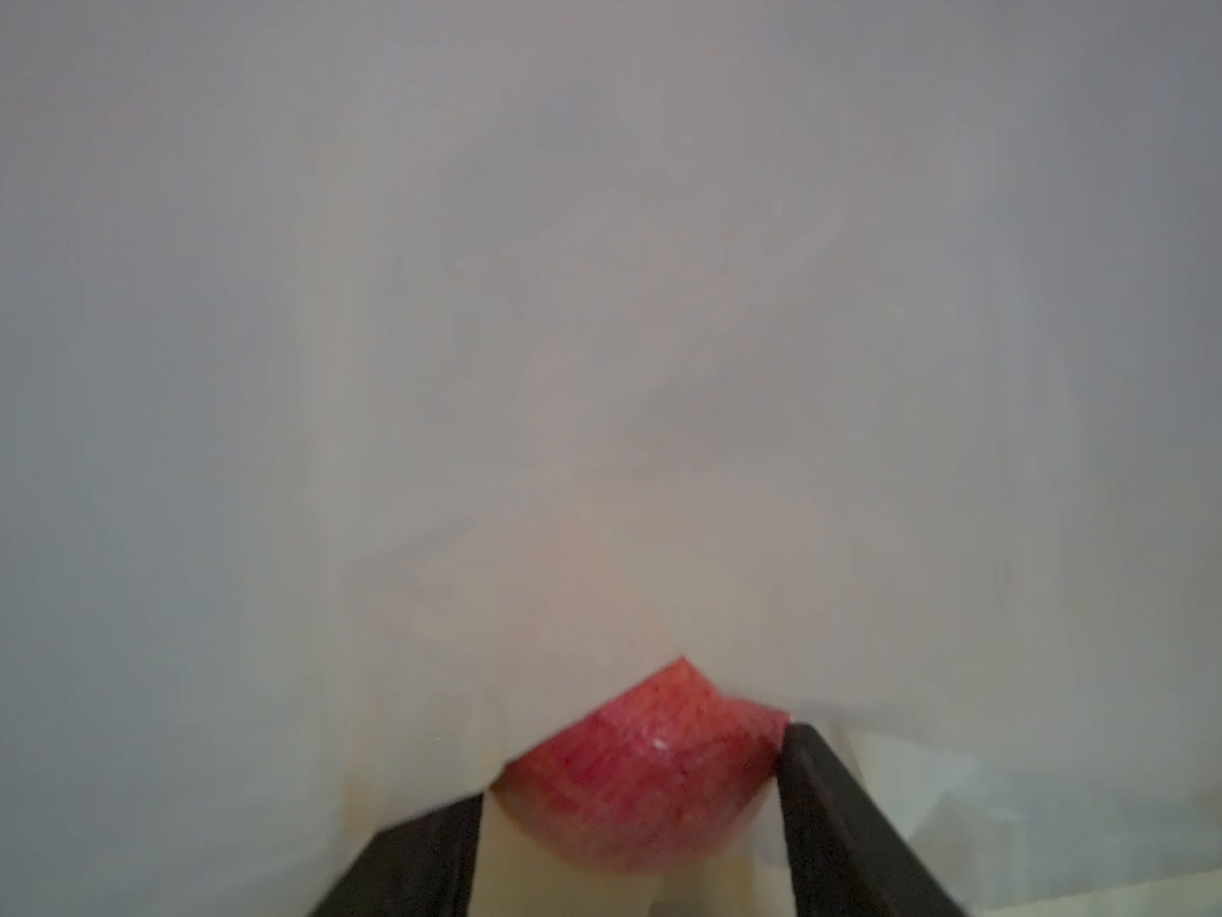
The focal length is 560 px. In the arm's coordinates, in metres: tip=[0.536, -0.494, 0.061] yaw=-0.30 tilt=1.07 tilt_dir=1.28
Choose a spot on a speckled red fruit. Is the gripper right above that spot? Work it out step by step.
Speckled red fruit: at (643, 775)
Spot straight below the gripper: (630, 755)
Offset right in the picture ~ 0.002 m
Offset up in the picture ~ -0.004 m
Picture right, in the arm's axes = (cos(yaw), sin(yaw)) = (cos(-0.30), sin(-0.30)) = (0.955, -0.296)
Picture up, in the arm's axes = (-sin(yaw), cos(yaw)) = (0.296, 0.955)
Move = offset right * picture right + offset up * picture up = 0.002 * (0.955, -0.296) + (-0.004) * (0.296, 0.955) = (0.001, -0.004) m
Goal = tip + move = (0.536, -0.494) + (0.001, -0.004) = (0.537, -0.498) m
Distance to move = sqrt(0.001**2 + (-0.004)**2) = 0.004 m
Lined up (within 0.02 m)? 0.004 < 0.02, so yes
